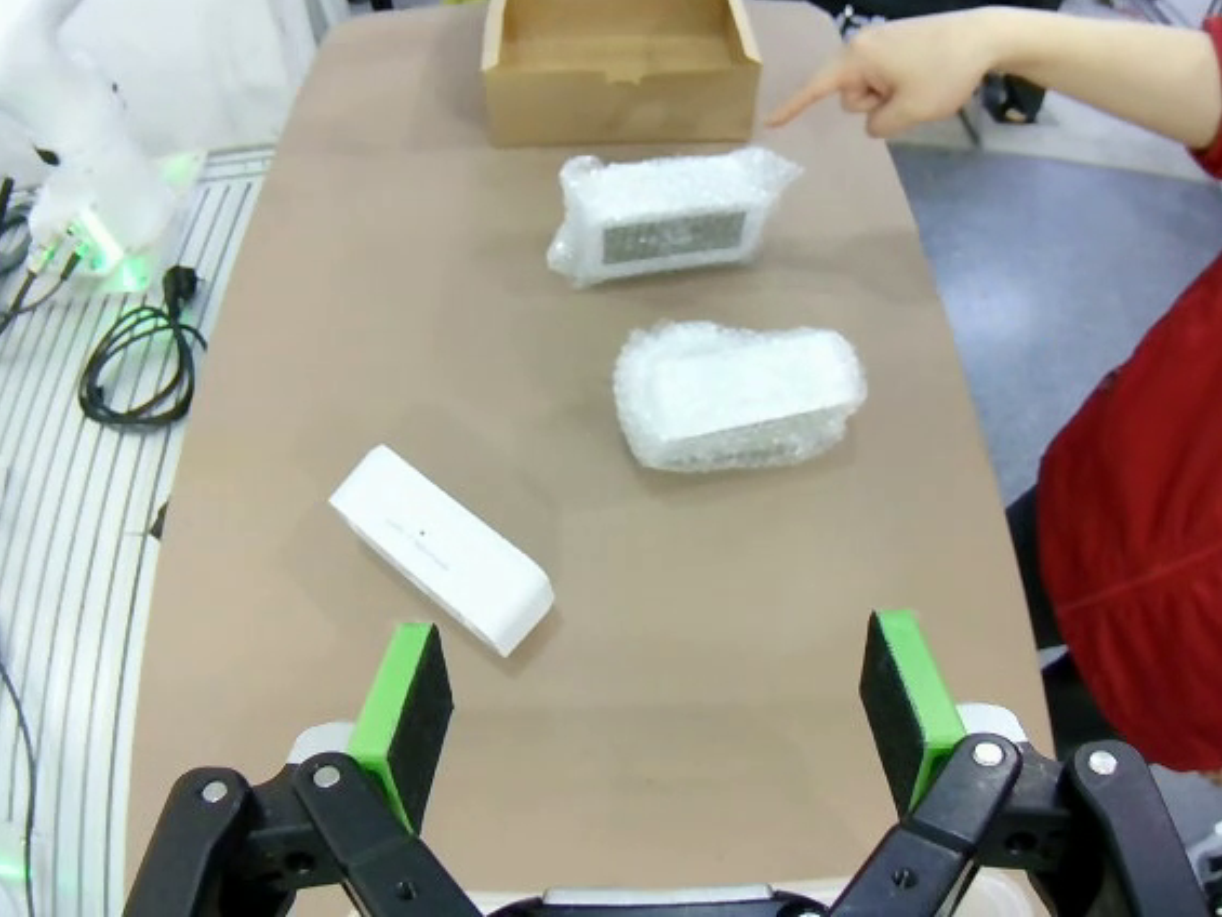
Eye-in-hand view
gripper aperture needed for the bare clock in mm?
My estimate is 49 mm.
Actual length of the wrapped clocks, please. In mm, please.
I'd put the wrapped clocks at 159 mm.
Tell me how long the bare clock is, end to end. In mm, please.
It comes to about 138 mm.
